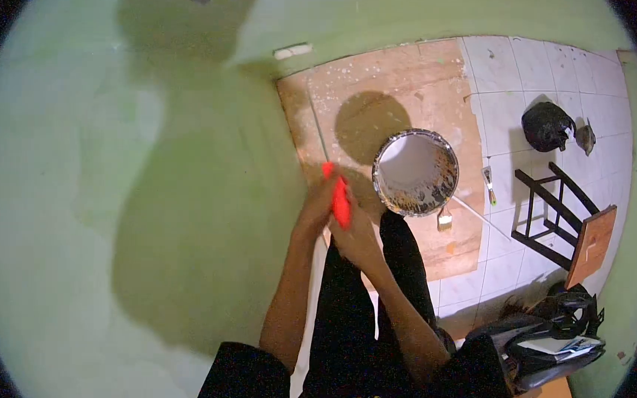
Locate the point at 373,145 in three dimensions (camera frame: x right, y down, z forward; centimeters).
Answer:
(24.1, -23.3, 97.4)

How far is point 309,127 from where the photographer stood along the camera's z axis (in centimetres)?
100.9

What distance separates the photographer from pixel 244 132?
2.190 feet

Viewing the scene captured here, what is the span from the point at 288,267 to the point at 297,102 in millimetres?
812

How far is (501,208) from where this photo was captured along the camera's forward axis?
0.917m

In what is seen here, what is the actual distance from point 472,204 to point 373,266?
0.929 m

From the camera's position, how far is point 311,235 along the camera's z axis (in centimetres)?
37.6

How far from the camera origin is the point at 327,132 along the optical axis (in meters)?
0.995

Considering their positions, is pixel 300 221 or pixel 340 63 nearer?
pixel 300 221

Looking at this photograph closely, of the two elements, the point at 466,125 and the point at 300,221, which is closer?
the point at 300,221

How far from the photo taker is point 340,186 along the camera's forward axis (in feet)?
1.318

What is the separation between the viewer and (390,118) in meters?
0.909

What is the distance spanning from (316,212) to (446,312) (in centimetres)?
135.9

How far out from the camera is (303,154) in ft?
3.409

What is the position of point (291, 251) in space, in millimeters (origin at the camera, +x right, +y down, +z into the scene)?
(-44, 85, 366)

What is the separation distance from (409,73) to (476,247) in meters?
0.945

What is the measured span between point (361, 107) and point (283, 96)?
35.1 cm

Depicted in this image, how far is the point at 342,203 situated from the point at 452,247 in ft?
3.213

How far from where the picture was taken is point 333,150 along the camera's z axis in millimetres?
1036

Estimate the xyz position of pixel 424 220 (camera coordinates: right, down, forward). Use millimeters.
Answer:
(516, 105, 1034)
